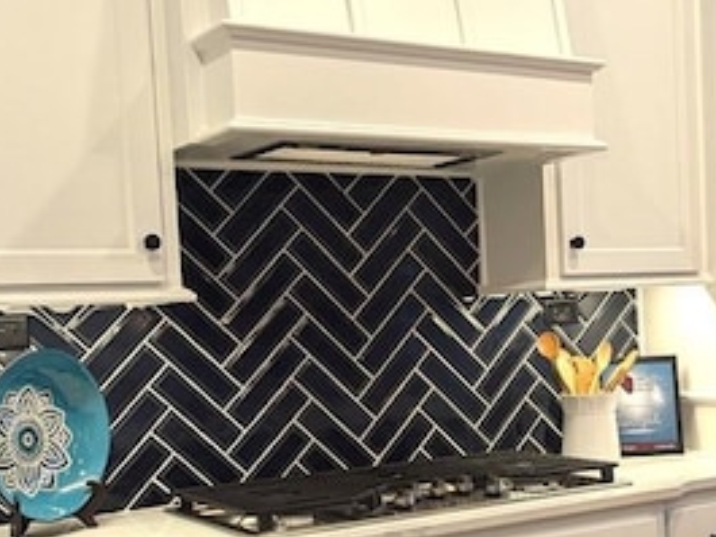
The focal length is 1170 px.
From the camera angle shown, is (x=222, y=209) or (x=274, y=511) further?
(x=222, y=209)

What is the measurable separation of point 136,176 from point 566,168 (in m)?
1.04

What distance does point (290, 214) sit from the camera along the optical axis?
2.80 meters

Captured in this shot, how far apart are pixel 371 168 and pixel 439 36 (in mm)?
442

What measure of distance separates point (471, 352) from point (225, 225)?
0.73m

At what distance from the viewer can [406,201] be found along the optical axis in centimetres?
296

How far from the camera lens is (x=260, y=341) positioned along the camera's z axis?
2740mm

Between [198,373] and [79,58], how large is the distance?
730 mm

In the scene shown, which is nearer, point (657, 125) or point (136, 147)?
point (136, 147)

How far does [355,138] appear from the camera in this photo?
237cm

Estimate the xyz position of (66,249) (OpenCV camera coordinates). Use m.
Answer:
(-0.55, -0.03, 2.32)

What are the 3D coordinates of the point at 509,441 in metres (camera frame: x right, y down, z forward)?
(0.40, 0.46, 3.07)

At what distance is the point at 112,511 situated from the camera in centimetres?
256

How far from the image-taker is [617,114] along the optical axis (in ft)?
9.60

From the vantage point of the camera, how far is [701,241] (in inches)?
119

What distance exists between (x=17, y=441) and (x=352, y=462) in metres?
0.83

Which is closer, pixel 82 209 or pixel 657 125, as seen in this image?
pixel 82 209

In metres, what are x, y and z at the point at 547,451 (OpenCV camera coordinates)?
(0.51, 0.50, 3.10)

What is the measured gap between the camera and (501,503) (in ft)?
7.71

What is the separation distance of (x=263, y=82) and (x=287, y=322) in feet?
2.25

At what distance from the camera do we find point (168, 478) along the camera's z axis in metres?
2.62
